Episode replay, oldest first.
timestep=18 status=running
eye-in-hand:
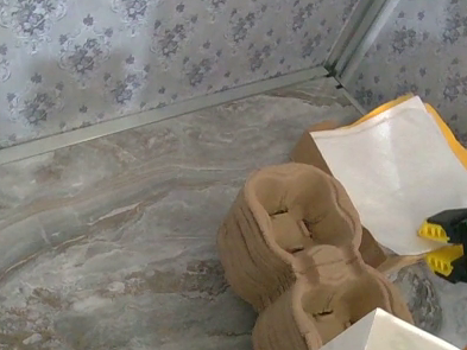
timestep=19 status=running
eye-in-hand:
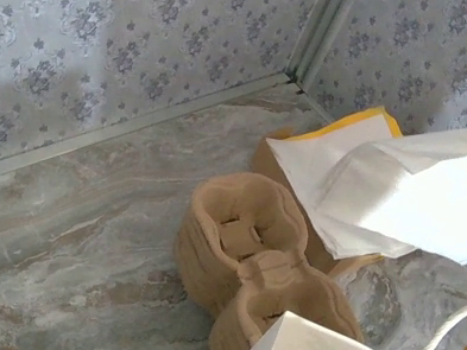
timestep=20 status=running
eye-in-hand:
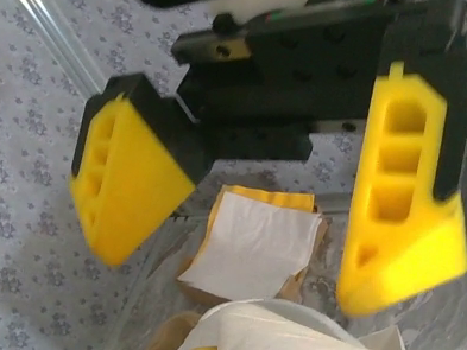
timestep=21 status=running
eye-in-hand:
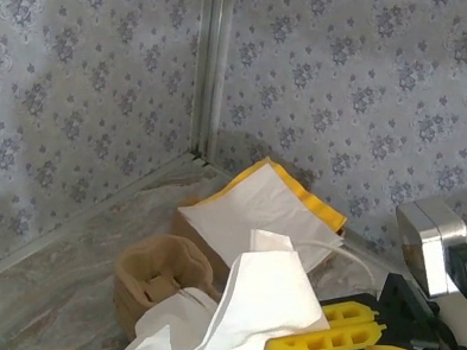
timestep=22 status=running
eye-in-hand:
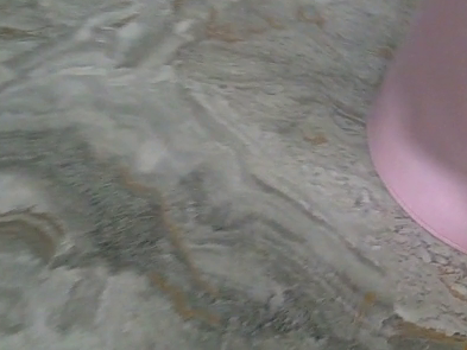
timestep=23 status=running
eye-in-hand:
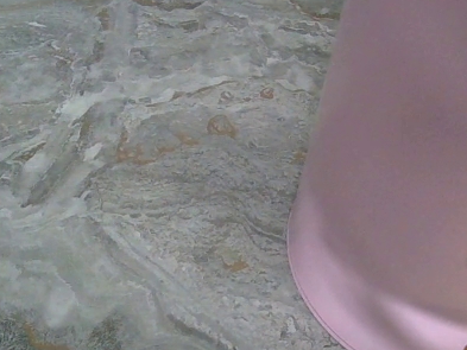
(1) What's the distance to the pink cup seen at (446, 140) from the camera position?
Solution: 8.9 cm
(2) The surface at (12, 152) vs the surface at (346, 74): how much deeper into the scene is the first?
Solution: 9.8 cm
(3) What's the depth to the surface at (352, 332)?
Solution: 15.1 cm
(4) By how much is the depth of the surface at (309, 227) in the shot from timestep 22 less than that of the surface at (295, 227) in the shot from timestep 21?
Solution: 60.5 cm
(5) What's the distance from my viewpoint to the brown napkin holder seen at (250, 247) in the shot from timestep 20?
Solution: 81.4 cm
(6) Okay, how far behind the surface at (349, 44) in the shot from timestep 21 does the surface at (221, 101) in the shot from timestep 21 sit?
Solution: 21.1 cm
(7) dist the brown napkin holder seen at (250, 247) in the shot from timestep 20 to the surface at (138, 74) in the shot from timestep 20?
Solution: 64.7 cm
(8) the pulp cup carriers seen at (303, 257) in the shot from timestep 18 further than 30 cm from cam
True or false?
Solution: true
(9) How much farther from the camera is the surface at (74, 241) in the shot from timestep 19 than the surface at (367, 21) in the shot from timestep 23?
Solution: 42.9 cm
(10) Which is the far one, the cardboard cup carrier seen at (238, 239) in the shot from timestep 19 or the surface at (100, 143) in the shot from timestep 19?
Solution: the surface at (100, 143) in the shot from timestep 19
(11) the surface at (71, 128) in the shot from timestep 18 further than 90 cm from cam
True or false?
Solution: false
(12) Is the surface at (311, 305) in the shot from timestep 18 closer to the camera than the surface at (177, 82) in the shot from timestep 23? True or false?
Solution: false
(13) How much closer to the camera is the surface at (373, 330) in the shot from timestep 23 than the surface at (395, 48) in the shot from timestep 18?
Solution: 65.6 cm
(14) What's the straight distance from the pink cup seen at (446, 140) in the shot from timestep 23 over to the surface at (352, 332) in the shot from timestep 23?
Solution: 8.5 cm
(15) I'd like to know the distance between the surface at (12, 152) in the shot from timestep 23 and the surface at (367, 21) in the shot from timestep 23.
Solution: 17.2 cm
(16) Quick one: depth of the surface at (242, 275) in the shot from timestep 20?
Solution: 77.2 cm
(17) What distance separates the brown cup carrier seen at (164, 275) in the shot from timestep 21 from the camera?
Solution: 59.2 cm
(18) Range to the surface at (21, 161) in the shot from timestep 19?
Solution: 58.1 cm
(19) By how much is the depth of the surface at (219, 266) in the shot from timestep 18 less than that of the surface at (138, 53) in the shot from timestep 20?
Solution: 29.9 cm
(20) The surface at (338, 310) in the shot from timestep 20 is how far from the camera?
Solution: 70.5 cm
